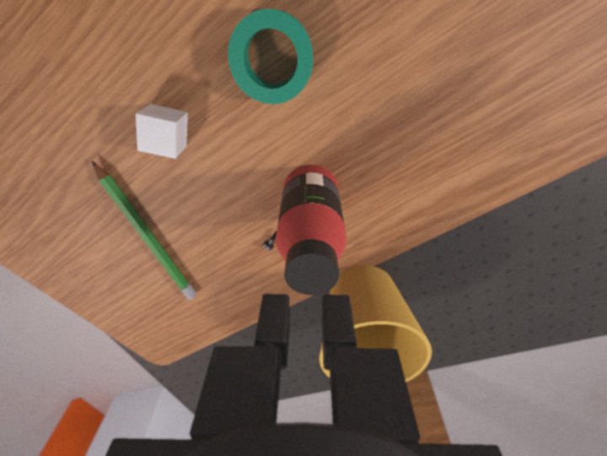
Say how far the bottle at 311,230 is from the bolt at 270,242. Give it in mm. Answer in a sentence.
The actual distance between the bottle at 311,230 and the bolt at 270,242 is close to 103 mm.
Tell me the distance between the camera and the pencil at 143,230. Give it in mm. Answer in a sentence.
From the lens, the pencil at 143,230 is about 276 mm away.
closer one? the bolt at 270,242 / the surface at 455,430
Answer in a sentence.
Comparing the bolt at 270,242 and the surface at 455,430, the smaller distance from the camera belongs to the bolt at 270,242.
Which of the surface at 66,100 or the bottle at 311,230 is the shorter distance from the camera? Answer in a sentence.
Between the surface at 66,100 and the bottle at 311,230, the one more in the foreground is the bottle at 311,230.
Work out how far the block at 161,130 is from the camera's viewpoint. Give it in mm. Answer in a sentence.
The block at 161,130 has a depth from the camera of 212 mm.
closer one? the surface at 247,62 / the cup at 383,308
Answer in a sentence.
Between the surface at 247,62 and the cup at 383,308, the one that comes first in depth is the surface at 247,62.
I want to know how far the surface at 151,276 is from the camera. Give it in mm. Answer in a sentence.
The camera is separated from the surface at 151,276 by 316 mm.
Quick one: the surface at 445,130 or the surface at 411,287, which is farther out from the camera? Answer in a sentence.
Comparing the surface at 411,287 with the surface at 445,130, the object at greater depth is the surface at 411,287.
